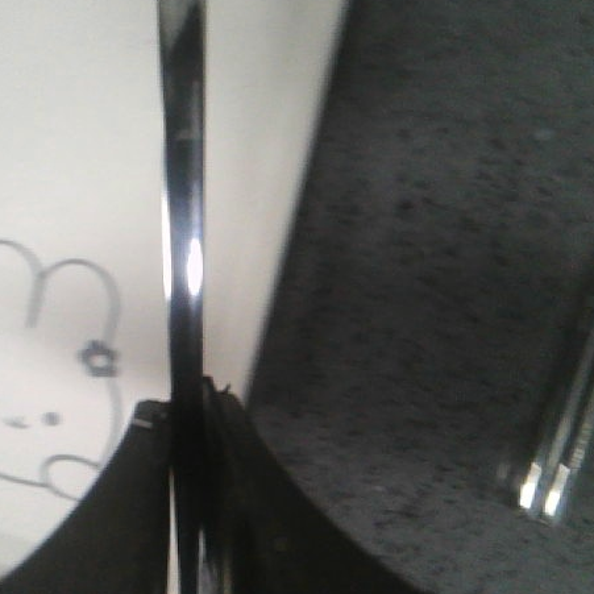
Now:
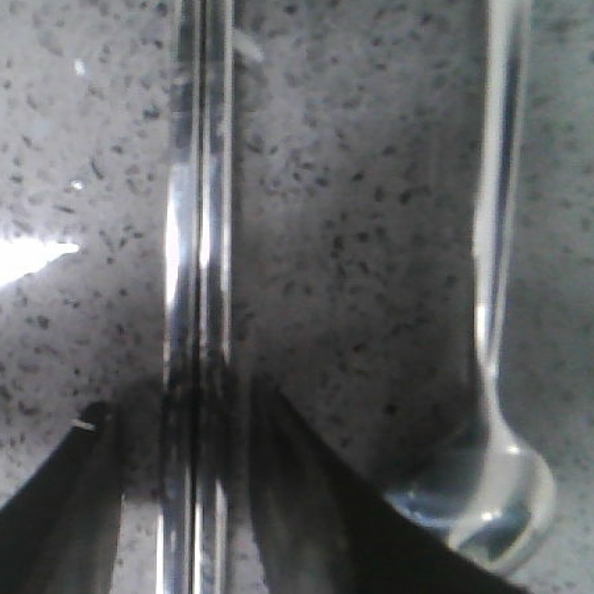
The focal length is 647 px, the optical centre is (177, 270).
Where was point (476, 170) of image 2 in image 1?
out of view
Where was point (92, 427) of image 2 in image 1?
on the gripper
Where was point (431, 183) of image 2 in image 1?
out of view
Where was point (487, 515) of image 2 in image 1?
out of view
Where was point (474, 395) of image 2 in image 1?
out of view
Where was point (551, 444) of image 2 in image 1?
out of view
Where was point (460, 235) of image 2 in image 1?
out of view
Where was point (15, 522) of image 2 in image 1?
on the gripper
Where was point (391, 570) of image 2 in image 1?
on the gripper
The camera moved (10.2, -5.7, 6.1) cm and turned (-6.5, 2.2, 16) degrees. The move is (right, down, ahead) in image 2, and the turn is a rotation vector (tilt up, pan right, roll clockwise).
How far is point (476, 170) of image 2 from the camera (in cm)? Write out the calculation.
In image 1: out of view, so can't triangulate
Depth by eye ≈ 11.8 cm
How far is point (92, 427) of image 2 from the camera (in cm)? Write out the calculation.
In image 1: it moves with the camera, so can't triangulate
Depth by eye ≈ 10.1 cm
